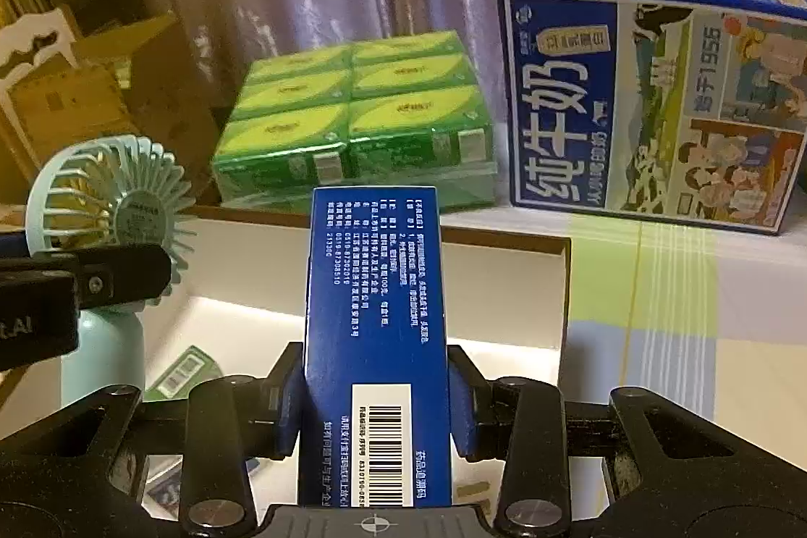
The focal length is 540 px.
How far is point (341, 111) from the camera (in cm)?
53.1
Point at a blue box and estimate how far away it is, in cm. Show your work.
Location: (373, 434)
Endpoints: (305, 346), (445, 346)
Span in pixels = 445 - 305 = 140 px
True span ~ 3.4 cm
Distance from the camera = focal length * true span / span in pixels = 540 * 3.4 / 140 = 13.1 cm
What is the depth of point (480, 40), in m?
1.41
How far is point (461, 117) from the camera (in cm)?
48.9
